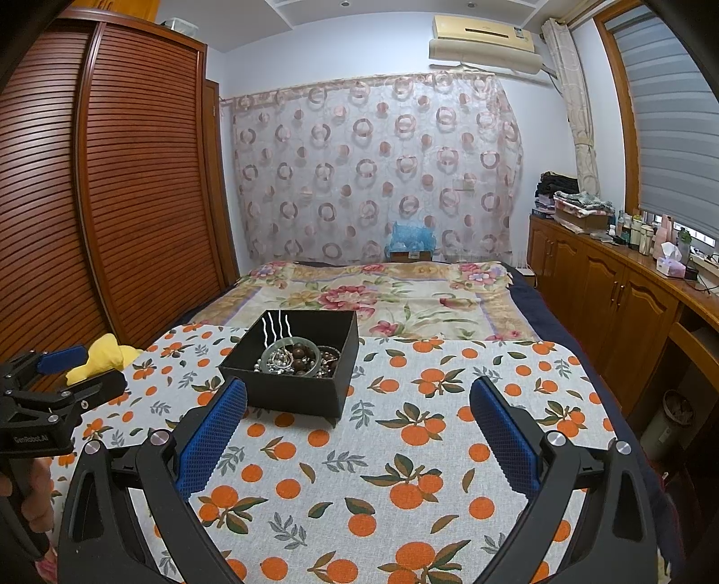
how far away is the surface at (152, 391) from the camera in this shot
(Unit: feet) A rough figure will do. Roughly 1ft.
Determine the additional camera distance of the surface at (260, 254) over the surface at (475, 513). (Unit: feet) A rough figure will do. Roughly 7ft.
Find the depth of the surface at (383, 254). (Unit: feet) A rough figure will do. Roughly 7ft.
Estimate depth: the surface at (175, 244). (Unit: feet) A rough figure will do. Roughly 3ft.
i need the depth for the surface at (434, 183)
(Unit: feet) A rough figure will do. Roughly 6ft.
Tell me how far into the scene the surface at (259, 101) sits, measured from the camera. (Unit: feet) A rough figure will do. Roughly 6ft.
